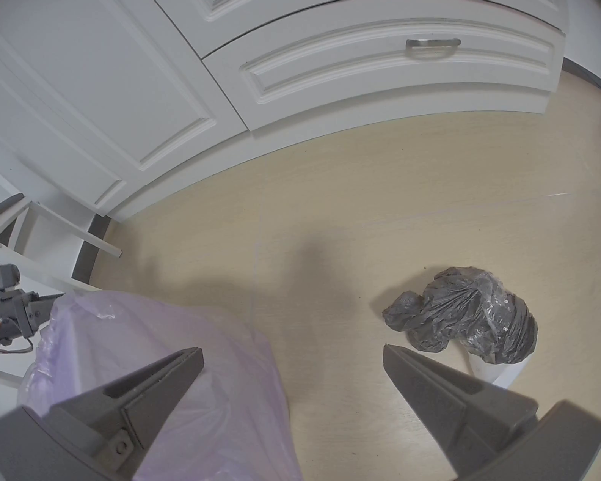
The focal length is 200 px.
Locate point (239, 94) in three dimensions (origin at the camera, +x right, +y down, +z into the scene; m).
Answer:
(-0.116, -0.289, 0.326)

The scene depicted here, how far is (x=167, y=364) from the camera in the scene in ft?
0.20

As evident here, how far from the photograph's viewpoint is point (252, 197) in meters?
0.42

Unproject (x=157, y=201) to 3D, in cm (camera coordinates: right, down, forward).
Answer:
(-51.3, -14.9, 60.3)

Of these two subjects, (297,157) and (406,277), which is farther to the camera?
(297,157)

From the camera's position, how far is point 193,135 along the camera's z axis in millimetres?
396

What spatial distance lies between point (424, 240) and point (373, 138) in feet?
0.82

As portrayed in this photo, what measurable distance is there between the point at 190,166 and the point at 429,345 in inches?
24.88

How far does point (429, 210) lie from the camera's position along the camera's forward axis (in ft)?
0.89

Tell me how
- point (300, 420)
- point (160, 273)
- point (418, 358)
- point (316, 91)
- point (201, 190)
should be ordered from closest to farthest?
1. point (418, 358)
2. point (300, 420)
3. point (316, 91)
4. point (160, 273)
5. point (201, 190)

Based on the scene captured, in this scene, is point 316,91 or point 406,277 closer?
point 406,277

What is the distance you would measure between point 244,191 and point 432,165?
15.43 inches

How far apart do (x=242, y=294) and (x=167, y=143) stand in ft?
1.38

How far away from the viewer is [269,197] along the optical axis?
1.323 ft

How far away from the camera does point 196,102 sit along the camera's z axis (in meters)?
0.33

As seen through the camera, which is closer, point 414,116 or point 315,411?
point 315,411

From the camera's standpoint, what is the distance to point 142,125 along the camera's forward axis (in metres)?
0.34

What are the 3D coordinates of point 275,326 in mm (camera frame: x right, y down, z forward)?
(-37, 128, 276)

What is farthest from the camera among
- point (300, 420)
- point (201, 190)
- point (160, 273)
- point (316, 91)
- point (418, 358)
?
point (201, 190)

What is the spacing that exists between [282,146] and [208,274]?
0.34 metres

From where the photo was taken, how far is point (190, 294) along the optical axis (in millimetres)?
358

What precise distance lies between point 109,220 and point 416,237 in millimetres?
1300

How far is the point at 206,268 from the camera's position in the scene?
14.81 inches
